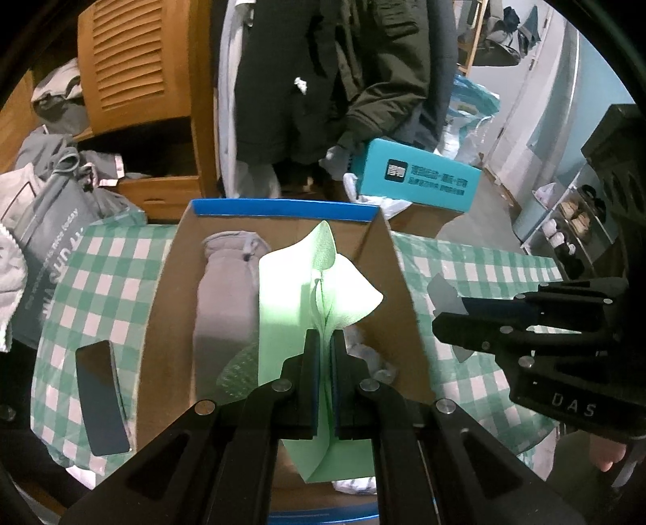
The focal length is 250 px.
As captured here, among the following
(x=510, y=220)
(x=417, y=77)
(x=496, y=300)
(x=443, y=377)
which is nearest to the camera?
(x=496, y=300)

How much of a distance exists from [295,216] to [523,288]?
20.04 inches

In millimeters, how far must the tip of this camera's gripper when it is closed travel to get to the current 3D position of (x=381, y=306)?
150

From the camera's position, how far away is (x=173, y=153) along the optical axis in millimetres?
742

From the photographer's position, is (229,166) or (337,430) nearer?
(337,430)

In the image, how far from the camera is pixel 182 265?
0.23m

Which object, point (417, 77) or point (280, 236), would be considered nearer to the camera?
point (280, 236)

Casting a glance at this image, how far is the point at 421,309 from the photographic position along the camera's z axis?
334 millimetres

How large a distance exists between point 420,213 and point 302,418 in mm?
649

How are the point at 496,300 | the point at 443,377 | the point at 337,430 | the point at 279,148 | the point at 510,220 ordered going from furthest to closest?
the point at 510,220 → the point at 279,148 → the point at 443,377 → the point at 496,300 → the point at 337,430

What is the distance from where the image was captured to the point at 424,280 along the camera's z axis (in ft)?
1.20

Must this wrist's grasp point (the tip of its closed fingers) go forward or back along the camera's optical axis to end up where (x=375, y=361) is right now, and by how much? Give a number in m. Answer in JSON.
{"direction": "forward", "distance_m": 0.096}

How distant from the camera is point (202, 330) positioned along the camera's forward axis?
23.8cm

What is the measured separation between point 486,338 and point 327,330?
0.08 metres

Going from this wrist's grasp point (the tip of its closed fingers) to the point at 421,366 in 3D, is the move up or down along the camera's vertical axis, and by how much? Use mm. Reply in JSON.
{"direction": "down", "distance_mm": 43}

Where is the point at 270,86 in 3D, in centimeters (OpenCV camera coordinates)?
(-10.5, -38.3, 39.8)

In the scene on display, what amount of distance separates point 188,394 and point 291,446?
179mm

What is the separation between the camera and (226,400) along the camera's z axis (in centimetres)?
21.7

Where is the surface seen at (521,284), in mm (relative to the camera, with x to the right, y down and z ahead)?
(446, 27, 417)

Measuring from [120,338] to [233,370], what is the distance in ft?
0.63

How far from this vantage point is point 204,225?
0.910 ft

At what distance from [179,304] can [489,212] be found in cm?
161.7

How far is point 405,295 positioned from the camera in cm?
21.7

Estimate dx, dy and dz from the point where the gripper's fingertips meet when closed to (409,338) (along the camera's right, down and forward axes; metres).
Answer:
(0.078, 0.024, 0.073)

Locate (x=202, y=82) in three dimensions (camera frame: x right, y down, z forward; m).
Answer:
(-0.314, -0.498, 0.451)

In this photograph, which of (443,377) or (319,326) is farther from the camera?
(443,377)

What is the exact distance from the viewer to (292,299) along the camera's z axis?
13.1 cm
